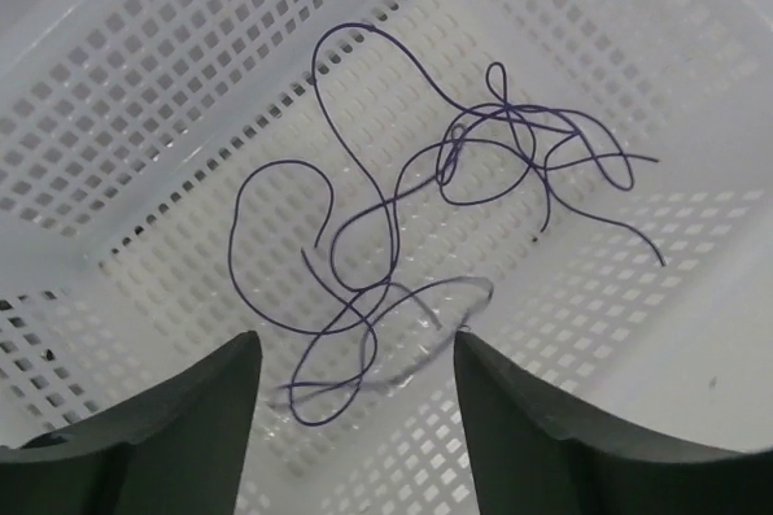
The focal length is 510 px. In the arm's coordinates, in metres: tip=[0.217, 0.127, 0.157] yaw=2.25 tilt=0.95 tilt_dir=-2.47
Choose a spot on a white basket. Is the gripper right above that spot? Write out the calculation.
White basket: pixel (108, 126)
Spot straight below the gripper: (339, 336)
Offset right in the picture ~ -0.113 m
Offset up in the picture ~ 0.104 m
Picture right, in the arm's axes = (cos(yaw), sin(yaw)) = (cos(2.25), sin(2.25)) = (-0.628, 0.778)
Picture up, in the arm's axes = (-sin(yaw), cos(yaw)) = (-0.778, -0.628)
Move = offset right * picture right + offset up * picture up = -0.113 * (-0.628, 0.778) + 0.104 * (-0.778, -0.628) = (-0.010, -0.153) m
Target = tip + move = (0.217, 0.127) + (-0.010, -0.153) = (0.207, -0.026) m
Length of the move = sqrt((-0.010)**2 + (-0.153)**2) = 0.153 m
Lined up (within 0.02 m)? 0.153 >= 0.02, so no
